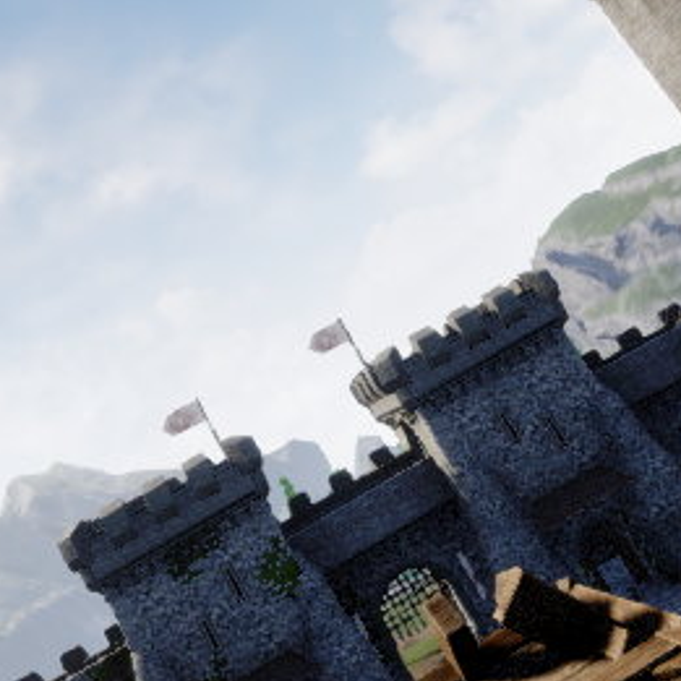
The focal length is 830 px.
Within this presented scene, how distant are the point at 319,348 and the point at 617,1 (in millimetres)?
33630

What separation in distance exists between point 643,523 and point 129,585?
91.6 ft

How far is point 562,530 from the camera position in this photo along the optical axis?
1880 inches

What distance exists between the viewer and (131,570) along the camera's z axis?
45.2m

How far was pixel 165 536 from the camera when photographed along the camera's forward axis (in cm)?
4559

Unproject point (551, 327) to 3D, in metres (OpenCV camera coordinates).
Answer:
(11.69, -1.08, 50.21)

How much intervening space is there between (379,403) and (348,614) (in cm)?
1274

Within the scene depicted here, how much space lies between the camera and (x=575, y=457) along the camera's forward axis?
4960 centimetres

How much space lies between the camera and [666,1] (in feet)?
84.8

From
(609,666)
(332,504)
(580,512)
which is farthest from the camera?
(332,504)

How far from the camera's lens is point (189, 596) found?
45759mm

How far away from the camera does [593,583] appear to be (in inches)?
1906

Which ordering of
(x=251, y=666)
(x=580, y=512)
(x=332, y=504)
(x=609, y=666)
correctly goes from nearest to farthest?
(x=609, y=666) → (x=251, y=666) → (x=580, y=512) → (x=332, y=504)

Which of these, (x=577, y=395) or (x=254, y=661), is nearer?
(x=254, y=661)

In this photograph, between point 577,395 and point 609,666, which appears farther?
point 577,395

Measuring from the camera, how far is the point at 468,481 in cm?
4841

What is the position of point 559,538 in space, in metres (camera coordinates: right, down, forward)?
(11.35, 10.34, 48.76)

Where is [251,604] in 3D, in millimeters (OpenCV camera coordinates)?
(-5099, 13755, 46138)

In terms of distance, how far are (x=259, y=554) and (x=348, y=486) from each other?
366 inches

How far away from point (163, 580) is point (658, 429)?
29.8 m

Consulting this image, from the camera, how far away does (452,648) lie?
5119 millimetres

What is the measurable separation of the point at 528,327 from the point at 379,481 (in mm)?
13444

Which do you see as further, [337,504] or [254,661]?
[337,504]
